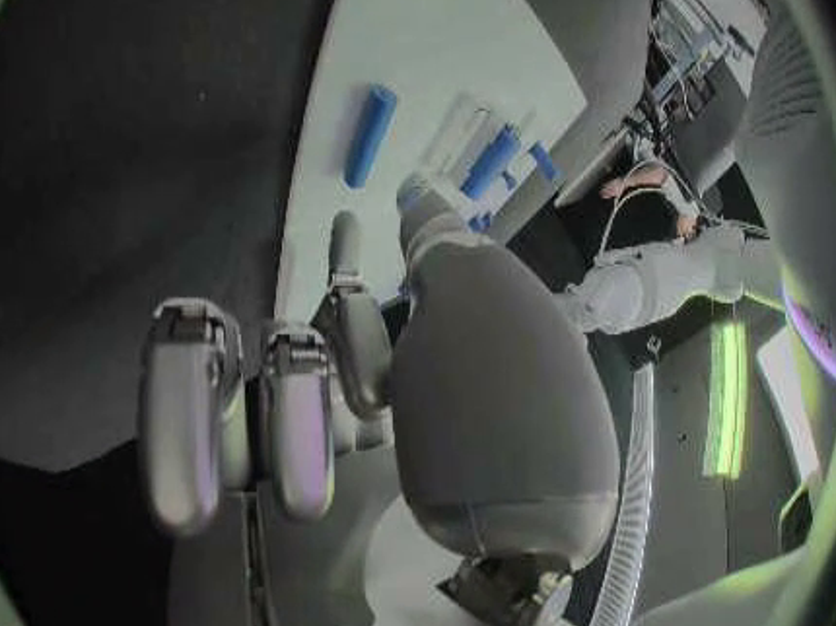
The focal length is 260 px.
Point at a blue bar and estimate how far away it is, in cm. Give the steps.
Position in the image: (378, 109)
Endpoints: (352, 188), (385, 88)
Apparent size = √((385 - 352)² + (188 - 88)²) = 105 px
True size ≈ 4.9 cm
Distance = focal length × true size / apparent size = 260 × 4.9 / 105 = 12.1 cm
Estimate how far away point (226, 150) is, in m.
0.10
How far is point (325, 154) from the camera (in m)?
0.14
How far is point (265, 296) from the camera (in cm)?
21.6
